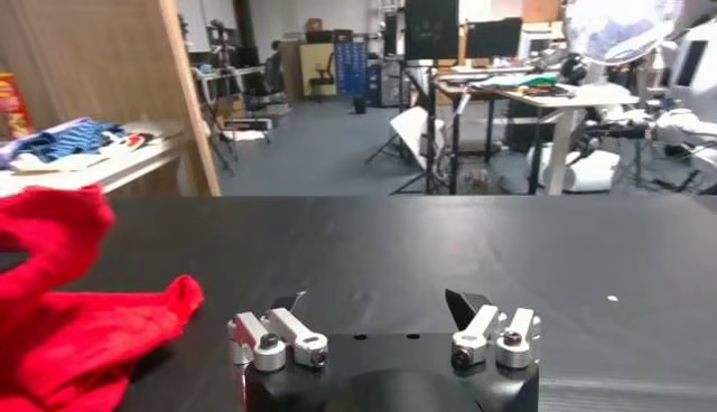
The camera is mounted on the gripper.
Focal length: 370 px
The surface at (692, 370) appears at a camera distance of 10.6 inches.
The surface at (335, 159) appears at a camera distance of 140.5 inches.
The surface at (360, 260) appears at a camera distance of 16.9 inches.
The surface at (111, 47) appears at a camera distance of 50.7 inches.
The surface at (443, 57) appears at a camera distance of 76.7 inches.
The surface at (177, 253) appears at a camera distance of 18.5 inches.
